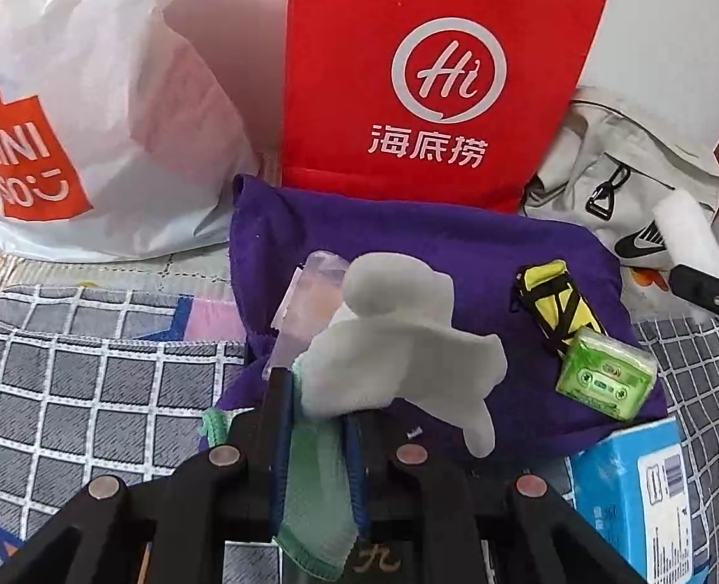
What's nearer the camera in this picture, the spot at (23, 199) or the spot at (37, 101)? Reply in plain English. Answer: It's the spot at (37, 101).
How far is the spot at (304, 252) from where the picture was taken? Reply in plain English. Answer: About 310 mm.
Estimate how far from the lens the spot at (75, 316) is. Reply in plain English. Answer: Roughly 234 mm.
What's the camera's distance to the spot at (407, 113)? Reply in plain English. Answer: I'd estimate 264 mm.
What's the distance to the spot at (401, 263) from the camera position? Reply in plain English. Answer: It's 115 mm away.
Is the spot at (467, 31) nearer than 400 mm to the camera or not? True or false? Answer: True.
